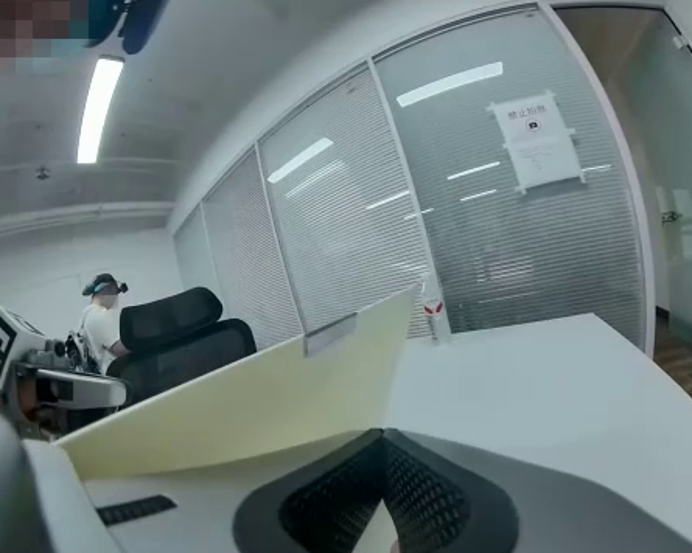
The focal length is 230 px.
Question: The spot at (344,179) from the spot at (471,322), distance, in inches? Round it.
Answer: 43

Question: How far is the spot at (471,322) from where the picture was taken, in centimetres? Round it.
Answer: 107

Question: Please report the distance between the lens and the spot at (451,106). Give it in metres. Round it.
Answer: 1.02

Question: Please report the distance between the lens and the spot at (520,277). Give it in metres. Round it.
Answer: 0.92

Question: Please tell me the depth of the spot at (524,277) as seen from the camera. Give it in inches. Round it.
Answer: 36

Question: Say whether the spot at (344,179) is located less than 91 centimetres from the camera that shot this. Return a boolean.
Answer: False

